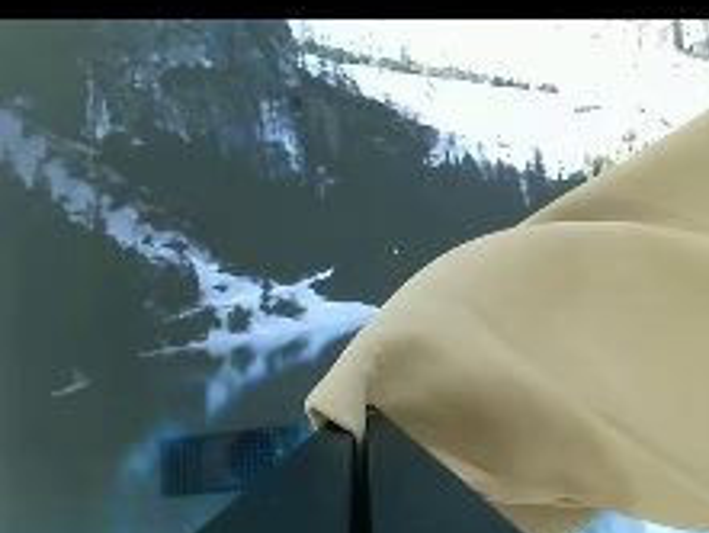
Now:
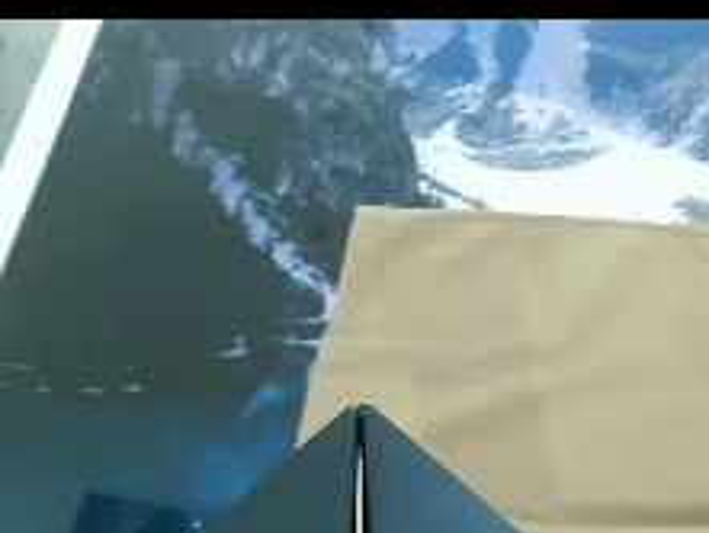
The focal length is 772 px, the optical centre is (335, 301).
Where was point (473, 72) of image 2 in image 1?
out of view
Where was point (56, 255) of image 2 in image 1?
out of view
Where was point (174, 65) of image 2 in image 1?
out of view
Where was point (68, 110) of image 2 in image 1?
out of view
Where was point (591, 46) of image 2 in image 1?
out of view
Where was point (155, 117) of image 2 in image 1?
out of view
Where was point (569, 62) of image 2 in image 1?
out of view
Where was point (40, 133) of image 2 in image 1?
out of view
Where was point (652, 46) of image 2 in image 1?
out of view
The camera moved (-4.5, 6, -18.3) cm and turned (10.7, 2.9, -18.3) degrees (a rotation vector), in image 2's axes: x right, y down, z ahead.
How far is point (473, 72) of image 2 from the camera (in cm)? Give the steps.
In image 1: out of view, so can't triangulate
Depth by eye ≈ 59.4 cm
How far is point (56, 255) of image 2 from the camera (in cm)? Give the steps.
In image 1: out of view, so can't triangulate
Depth by eye ≈ 54.7 cm
